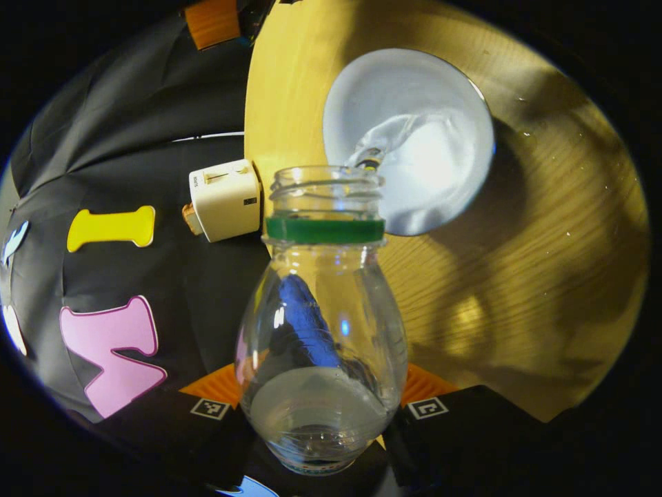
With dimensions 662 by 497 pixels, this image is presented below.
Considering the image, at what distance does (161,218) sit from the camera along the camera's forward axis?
456mm

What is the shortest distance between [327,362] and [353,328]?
0.016 m

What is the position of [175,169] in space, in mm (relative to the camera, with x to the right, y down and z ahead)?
(-429, -255, 466)

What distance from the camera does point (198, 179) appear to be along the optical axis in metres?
0.417

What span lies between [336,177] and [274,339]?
6.6 cm

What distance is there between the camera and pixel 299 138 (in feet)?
0.828

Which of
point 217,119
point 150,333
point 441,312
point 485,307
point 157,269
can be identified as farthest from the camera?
point 217,119

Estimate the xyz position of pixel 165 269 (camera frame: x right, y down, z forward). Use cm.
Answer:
(-40.0, 5.6, 42.2)

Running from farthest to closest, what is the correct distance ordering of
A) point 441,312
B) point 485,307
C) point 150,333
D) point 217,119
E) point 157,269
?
point 217,119, point 157,269, point 150,333, point 441,312, point 485,307

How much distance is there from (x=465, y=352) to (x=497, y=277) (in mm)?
79

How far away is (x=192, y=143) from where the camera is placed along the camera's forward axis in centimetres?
48.6

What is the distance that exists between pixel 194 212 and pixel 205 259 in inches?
5.43

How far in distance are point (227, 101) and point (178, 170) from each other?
0.335 metres

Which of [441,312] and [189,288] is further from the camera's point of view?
[189,288]

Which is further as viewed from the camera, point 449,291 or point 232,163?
point 232,163

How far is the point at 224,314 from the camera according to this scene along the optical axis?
16.49 inches

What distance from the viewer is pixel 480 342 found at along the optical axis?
0.121 metres

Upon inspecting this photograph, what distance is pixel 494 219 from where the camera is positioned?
0.100 m

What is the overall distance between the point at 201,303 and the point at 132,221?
13.25 inches

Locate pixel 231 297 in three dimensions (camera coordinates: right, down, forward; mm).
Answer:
(-226, 126, 454)

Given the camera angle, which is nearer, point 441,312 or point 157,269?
point 441,312

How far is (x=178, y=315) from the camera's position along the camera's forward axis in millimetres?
368

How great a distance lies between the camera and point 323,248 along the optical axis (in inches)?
2.82
